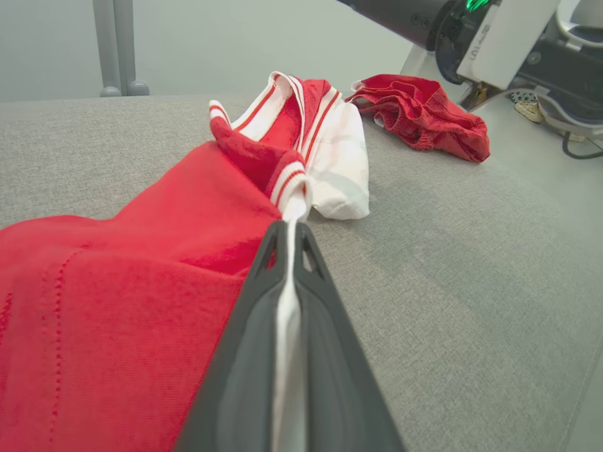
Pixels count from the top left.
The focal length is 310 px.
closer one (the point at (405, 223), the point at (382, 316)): The point at (382, 316)
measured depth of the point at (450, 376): 189 mm
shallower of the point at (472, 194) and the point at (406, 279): The point at (406, 279)
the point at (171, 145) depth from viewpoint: 249 mm
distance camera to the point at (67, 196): 179 mm
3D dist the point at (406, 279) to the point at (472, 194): 186 mm
